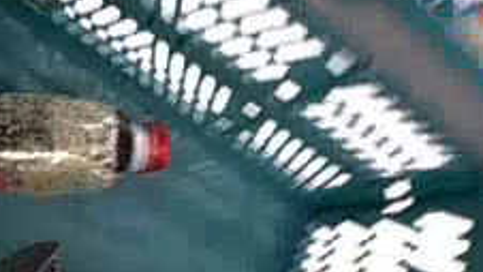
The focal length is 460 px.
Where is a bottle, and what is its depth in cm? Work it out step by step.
Location: (48, 144)
Edges: (63, 190), (67, 96)
Size in pixels = √((67 - 63)² + (190 - 96)²) = 94 px
Real size ≈ 5.3 cm
Depth = focal length · real size / size in pixels = 460 · 5.3 / 94 = 25.9 cm
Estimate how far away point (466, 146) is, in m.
0.275
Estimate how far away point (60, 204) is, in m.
0.341
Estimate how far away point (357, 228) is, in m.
0.371
